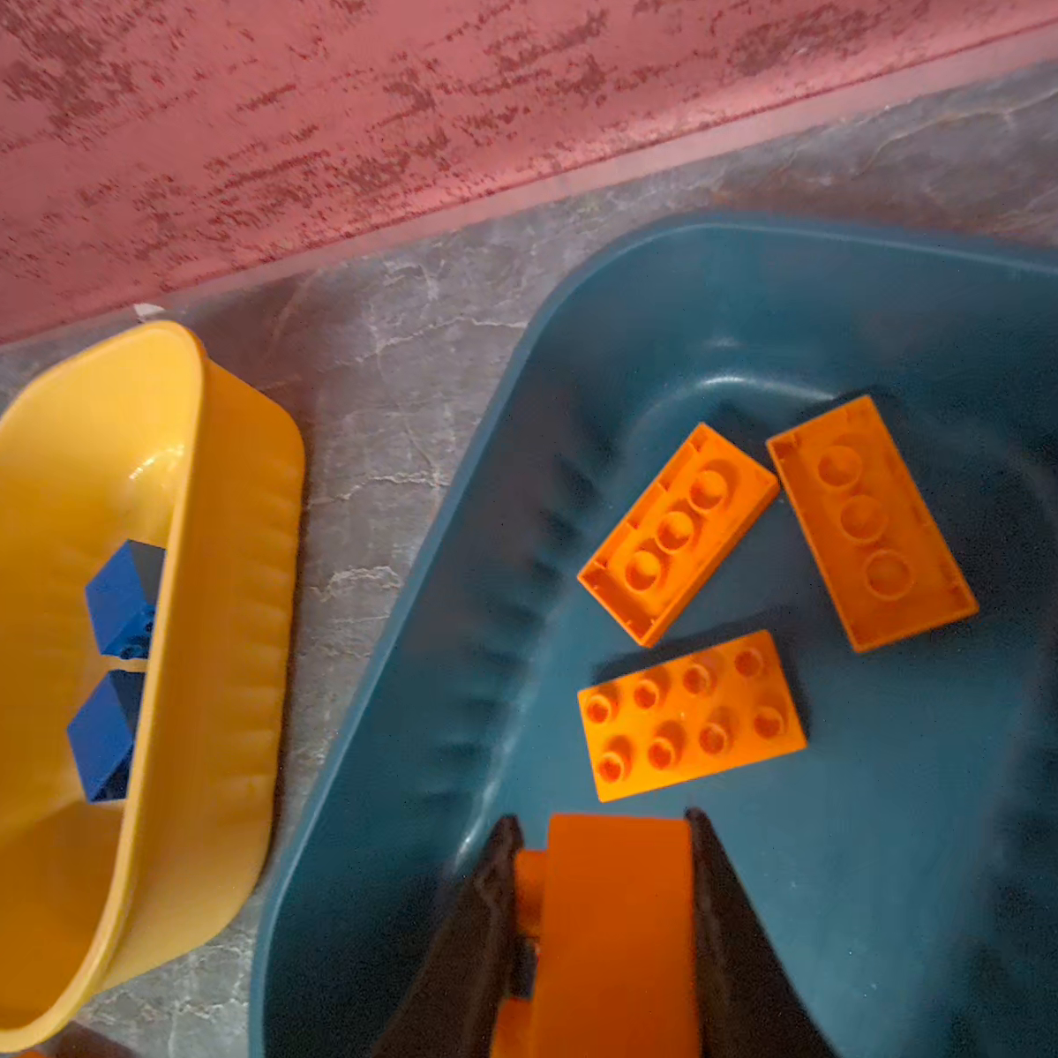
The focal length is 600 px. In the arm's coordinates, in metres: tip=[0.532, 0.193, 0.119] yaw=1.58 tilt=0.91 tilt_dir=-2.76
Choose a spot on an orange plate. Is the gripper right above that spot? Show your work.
Orange plate: pixel (689, 718)
Where the gripper would land: (581, 853)
Error right in the image ≈ -0.004 m
Error up in the image ≈ 0.022 m
Image right, in the arm's axes = (cos(yaw), sin(yaw)) = (cos(1.58), sin(1.58)) = (-0.009, 1.000)
Image up, in the arm's axes = (-sin(yaw), cos(yaw)) = (-1.000, -0.009)
Move = error right · image right + error up · image up = -0.004 · (-0.009, 1.000) + 0.022 · (-1.000, -0.009) = (-0.022, -0.004) m
New position = tip + move = (0.532, 0.193) + (-0.022, -0.004) = (0.510, 0.189) m
Distance to move = √((-0.022)² + (-0.004)²) = 0.022 m
Lined up (within 0.02 m)? 0.022 ≥ 0.02, so no
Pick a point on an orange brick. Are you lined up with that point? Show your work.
Orange brick: pixel (901, 593)
Where the gripper would land: (581, 853)
Error right in the image ≈ 0.056 m
Error up in the image ≈ 0.050 m
Image right, in the arm's axes = (cos(yaw), sin(yaw)) = (cos(1.58), sin(1.58)) = (-0.009, 1.000)
Image up, in the arm's axes = (-sin(yaw), cos(yaw)) = (-1.000, -0.009)
Move = error right · image right + error up · image up = 0.056 · (-0.009, 1.000) + 0.050 · (-1.000, -0.009) = (-0.051, 0.056) m
New position = tip + move = (0.532, 0.193) + (-0.051, 0.056) = (0.481, 0.249) m
Distance to move = √((-0.051)² + 0.056²) = 0.076 m
Lined up (within 0.02 m)? 0.076 ≥ 0.02, so no
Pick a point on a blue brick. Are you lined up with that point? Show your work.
Blue brick: pixel (107, 722)
Where the gripper would land: (581, 853)
Error right in the image ≈ -0.244 m
Error up in the image ≈ 0.026 m
Image right, in the arm's axes = (cos(yaw), sin(yaw)) = (cos(1.58), sin(1.58)) = (-0.009, 1.000)
Image up, in the arm's axes = (-sin(yaw), cos(yaw)) = (-1.000, -0.009)
Move = error right · image right + error up · image up = -0.244 · (-0.009, 1.000) + 0.026 · (-1.000, -0.009) = (-0.024, -0.244) m
New position = tip + move = (0.532, 0.193) + (-0.024, -0.244) = (0.508, -0.051) m
Distance to move = √((-0.024)² + (-0.244)²) = 0.245 m
Lined up (within 0.02 m)? 0.245 ≥ 0.02, so no
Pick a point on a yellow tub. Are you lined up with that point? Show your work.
Yellow tub: pixel (30, 895)
Where the gripper would land: (581, 853)
Error right in the image ≈ -0.307 m
Error up in the image ≈ -0.040 m
Image right, in the arm's axes = (cos(yaw), sin(yaw)) = (cos(1.58), sin(1.58)) = (-0.009, 1.000)
Image up, in the arm's axes = (-sin(yaw), cos(yaw)) = (-1.000, -0.009)
Move = error right · image right + error up · image up = -0.307 · (-0.009, 1.000) + (-0.040) · (-1.000, -0.009) = (0.043, -0.307) m
New position = tip + move = (0.532, 0.193) + (0.043, -0.307) = (0.575, -0.114) m
Distance to move = √(0.043² + (-0.307)²) = 0.310 m
Lined up (within 0.02 m)? 0.310 ≥ 0.02, so no
